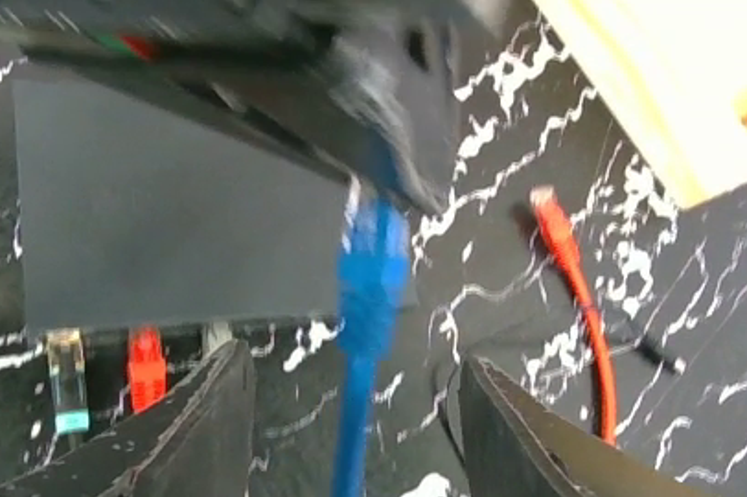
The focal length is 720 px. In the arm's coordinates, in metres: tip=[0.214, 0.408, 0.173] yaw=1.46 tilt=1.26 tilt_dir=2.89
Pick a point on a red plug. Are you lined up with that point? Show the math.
Red plug: pixel (144, 363)
Going straight down, the gripper lands at: (202, 460)
Error right in the image ≈ -0.028 m
Error up in the image ≈ 0.033 m
Image right, in the arm's axes = (cos(yaw), sin(yaw)) = (cos(1.46), sin(1.46)) = (0.111, 0.994)
Image up, in the arm's axes = (-sin(yaw), cos(yaw)) = (-0.994, 0.111)
Move = error right * image right + error up * image up = -0.028 * (0.111, 0.994) + 0.033 * (-0.994, 0.111) = (-0.036, -0.024) m
Goal = tip + move = (0.214, 0.408) + (-0.036, -0.024) = (0.178, 0.384) m
Distance to move = sqrt((-0.036)^2 + (-0.024)^2) = 0.043 m
Lined up (within 0.02 m)? 0.043 >= 0.02, so no
